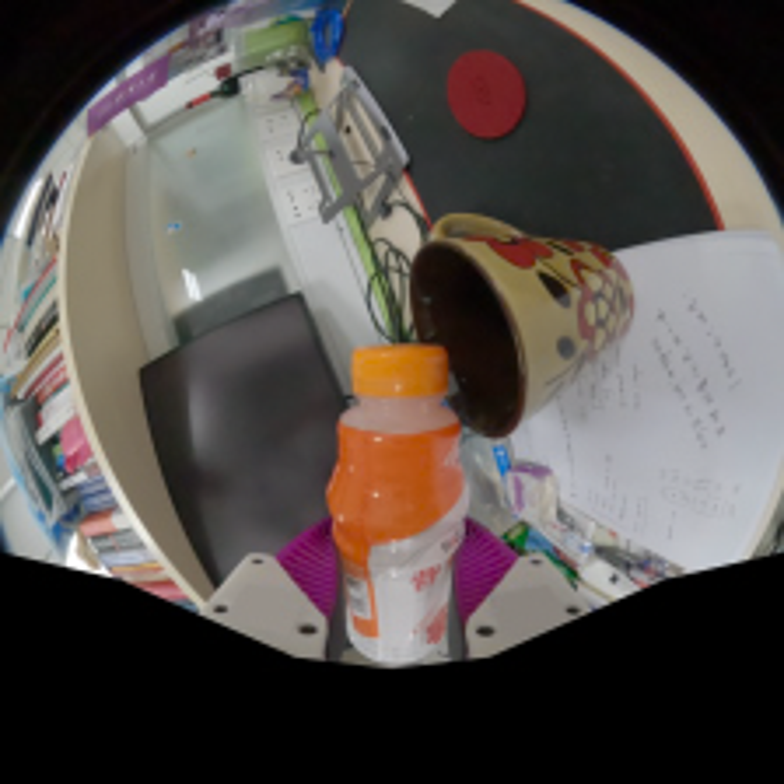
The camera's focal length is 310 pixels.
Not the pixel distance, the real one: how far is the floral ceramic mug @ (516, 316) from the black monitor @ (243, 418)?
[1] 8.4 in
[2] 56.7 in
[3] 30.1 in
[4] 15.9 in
4
